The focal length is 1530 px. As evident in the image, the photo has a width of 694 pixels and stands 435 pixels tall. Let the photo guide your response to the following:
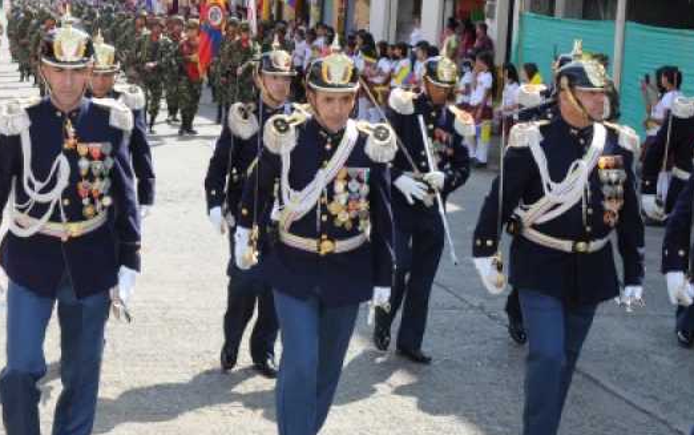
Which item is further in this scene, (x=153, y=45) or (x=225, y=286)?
(x=153, y=45)

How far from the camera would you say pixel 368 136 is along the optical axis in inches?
258

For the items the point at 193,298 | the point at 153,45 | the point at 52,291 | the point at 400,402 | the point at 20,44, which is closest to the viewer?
the point at 52,291

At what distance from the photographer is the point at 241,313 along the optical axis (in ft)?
28.6

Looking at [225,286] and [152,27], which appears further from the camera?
[152,27]

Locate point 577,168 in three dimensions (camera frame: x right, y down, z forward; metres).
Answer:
(1.04, -0.22, 6.89)

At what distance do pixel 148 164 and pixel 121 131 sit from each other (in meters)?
0.90

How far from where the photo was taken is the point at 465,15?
101ft

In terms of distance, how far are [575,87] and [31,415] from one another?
278cm

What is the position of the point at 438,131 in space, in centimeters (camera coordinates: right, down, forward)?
(55, -52, 927)

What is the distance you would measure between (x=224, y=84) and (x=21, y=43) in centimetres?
1426

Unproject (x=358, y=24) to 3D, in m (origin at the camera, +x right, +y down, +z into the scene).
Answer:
(0.27, -4.65, 36.94)

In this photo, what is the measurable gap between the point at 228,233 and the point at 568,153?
8.64 ft

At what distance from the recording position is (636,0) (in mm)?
23845

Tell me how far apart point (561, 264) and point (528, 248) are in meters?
0.18

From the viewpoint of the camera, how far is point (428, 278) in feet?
30.3

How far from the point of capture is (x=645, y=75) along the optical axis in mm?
21162

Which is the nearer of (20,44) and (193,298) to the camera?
(193,298)

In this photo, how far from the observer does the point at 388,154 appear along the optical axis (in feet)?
21.6

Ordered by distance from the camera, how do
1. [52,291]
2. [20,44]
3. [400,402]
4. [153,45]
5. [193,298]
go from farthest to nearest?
[20,44] → [153,45] → [193,298] → [400,402] → [52,291]

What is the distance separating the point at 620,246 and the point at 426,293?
2.19m

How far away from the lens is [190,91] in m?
22.9

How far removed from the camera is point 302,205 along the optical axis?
21.3 feet
